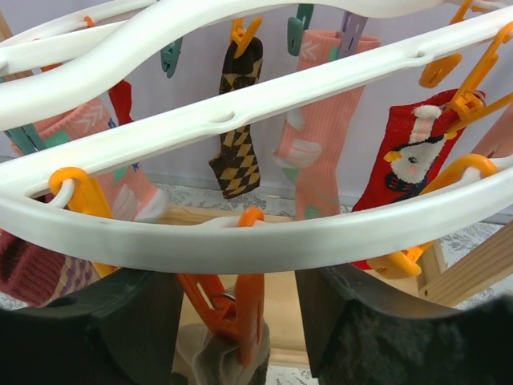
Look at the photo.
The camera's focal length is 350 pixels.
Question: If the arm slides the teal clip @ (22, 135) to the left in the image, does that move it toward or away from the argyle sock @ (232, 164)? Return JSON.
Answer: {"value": "away from"}

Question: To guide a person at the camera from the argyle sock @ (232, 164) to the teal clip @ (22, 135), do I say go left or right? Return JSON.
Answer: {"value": "left"}

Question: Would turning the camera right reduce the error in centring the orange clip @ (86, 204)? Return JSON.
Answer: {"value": "no"}

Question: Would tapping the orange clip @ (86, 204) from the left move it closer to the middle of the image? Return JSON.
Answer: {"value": "yes"}

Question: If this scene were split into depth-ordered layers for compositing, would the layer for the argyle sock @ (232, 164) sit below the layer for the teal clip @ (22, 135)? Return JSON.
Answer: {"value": "yes"}

